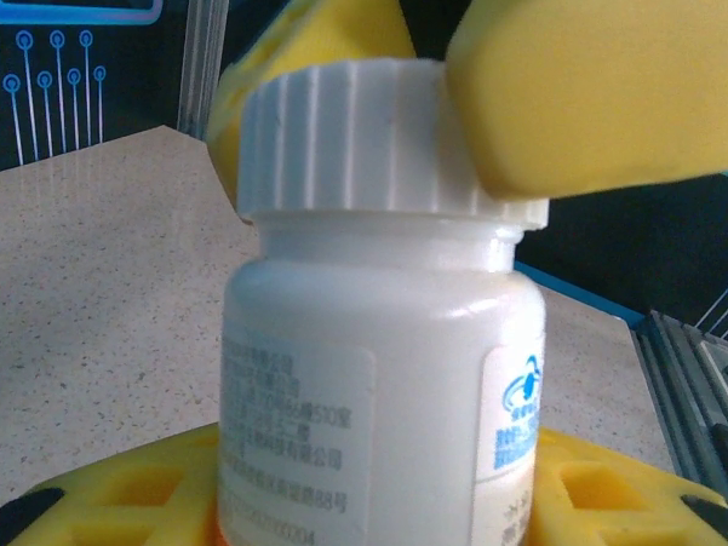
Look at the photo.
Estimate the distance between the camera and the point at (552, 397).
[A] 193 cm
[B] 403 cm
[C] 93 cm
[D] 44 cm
D
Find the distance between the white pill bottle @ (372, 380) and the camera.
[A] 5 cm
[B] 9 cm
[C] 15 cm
A
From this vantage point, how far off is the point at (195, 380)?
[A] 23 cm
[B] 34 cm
B
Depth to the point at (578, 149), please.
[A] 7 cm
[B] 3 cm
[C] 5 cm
C
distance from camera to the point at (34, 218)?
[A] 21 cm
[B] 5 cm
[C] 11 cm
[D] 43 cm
D
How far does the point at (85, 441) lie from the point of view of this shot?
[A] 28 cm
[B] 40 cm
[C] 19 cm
A
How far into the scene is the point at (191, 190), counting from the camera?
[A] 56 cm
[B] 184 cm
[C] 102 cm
A
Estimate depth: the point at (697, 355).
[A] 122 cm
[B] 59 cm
B
